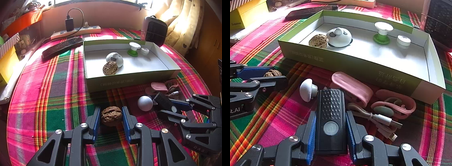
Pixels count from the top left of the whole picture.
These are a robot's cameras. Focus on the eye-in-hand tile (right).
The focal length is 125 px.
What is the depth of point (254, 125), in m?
0.127
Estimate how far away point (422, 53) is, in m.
0.184
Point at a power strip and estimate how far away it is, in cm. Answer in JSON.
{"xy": [344, 0], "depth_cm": 38.0}
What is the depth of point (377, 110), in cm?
11.8
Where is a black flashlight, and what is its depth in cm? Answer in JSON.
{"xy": [330, 120], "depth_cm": 10.4}
